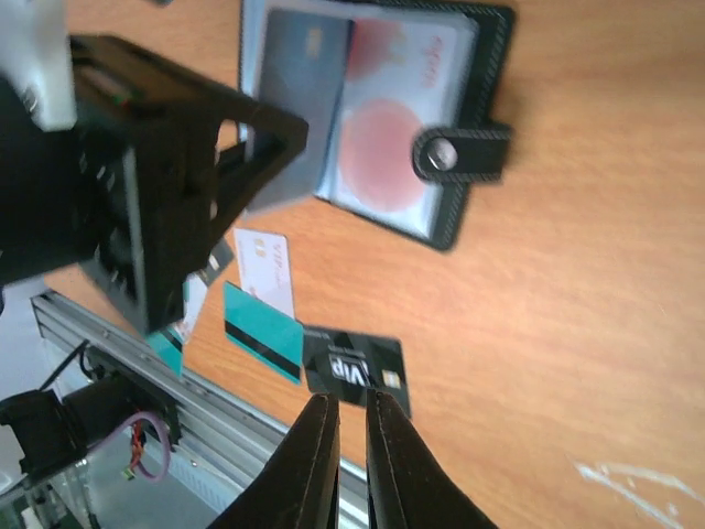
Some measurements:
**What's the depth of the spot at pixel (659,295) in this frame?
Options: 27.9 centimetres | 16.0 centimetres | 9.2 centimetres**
16.0 centimetres

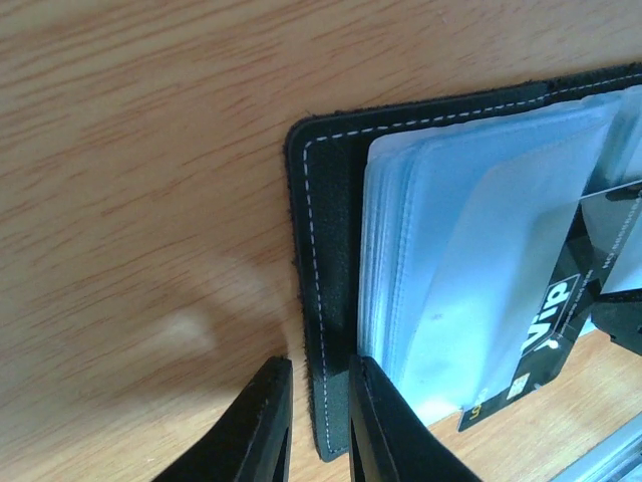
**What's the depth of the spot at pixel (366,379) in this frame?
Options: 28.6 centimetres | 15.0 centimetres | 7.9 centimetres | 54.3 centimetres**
7.9 centimetres

